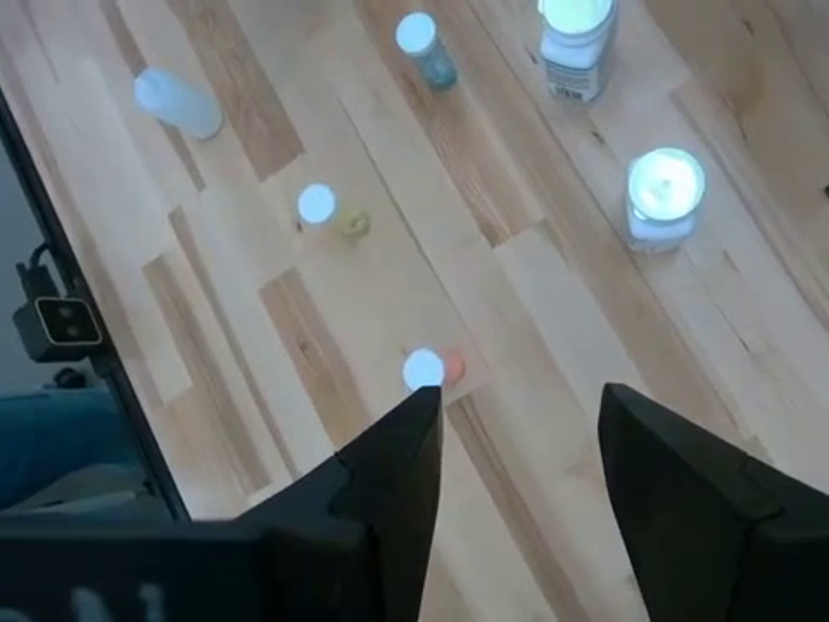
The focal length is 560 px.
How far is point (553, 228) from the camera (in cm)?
39.3
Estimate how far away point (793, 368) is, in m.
0.35
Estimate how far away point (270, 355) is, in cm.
44.1
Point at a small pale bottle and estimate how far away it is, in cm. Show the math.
Pixel: (173, 101)
Opposite edges: (168, 123), (188, 83)
Span in pixels = √((188 - 168)² + (123 - 83)²) = 45 px
Real span ≈ 3.4 cm
Distance from the camera = focal length × real span / span in pixels = 560 × 3.4 / 45 = 42.3 cm
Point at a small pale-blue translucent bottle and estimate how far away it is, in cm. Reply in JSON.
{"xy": [418, 42], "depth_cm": 35.6}
